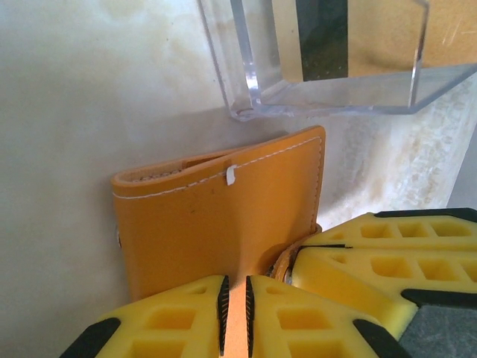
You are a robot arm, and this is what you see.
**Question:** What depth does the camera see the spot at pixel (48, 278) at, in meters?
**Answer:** 0.069m from the camera.

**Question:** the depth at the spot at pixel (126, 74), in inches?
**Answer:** Depth: 2.6in.

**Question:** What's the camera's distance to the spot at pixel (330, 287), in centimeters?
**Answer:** Looks like 9.2cm.

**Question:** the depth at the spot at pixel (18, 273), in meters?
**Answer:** It's roughly 0.064m from the lens.

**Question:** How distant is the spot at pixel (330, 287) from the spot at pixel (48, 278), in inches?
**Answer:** Close to 3.1in.

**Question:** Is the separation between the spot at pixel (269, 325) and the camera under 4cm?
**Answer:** nope

